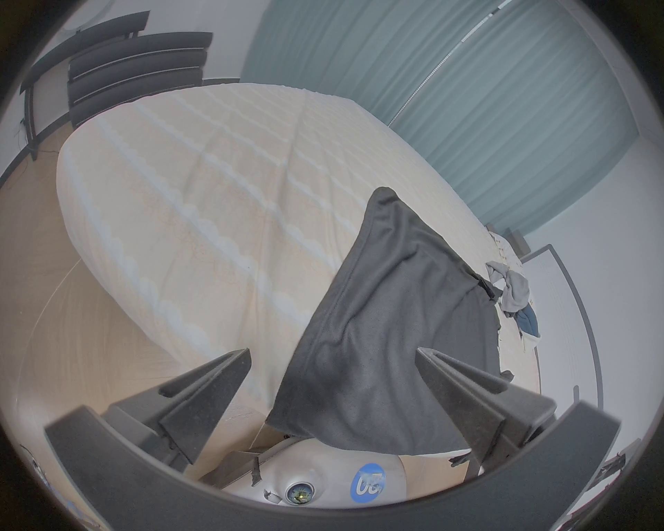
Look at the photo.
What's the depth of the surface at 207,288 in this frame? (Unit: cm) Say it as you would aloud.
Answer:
thirteen centimetres
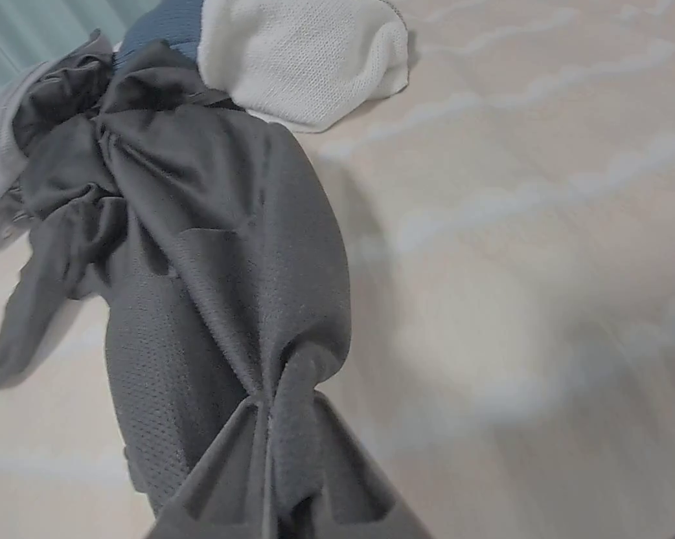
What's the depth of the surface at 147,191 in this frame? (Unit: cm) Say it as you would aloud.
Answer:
fifteen centimetres
